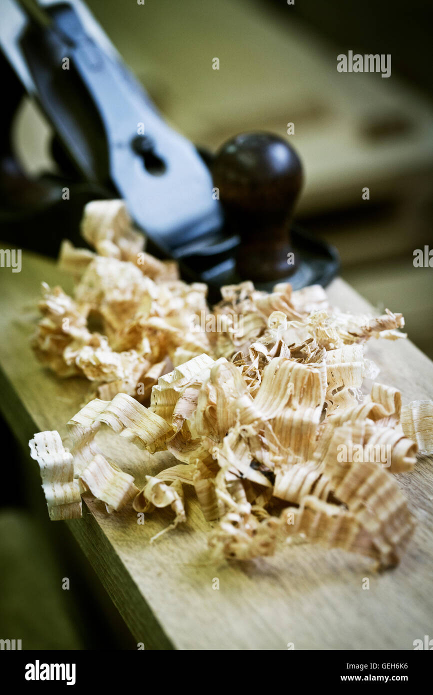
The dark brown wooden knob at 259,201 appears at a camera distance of 468 millimetres.
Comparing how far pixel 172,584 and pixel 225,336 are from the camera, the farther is pixel 225,336.
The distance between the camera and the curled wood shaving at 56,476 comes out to 380 millimetres.
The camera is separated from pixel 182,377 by 399 millimetres.
